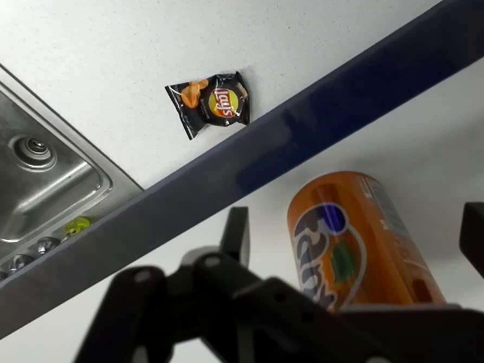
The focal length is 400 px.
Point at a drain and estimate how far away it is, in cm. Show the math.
Pixel: (33, 151)
Edge pixels: (14, 153), (54, 153)
Apparent size = 54 - 14 = 40 px
Real size: about 9.0 cm
Depth = focal length * real size / apparent size = 400 * 9.0 / 40 = 90.0 cm
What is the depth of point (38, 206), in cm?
102.4
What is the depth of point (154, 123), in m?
0.884
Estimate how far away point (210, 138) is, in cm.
92.2
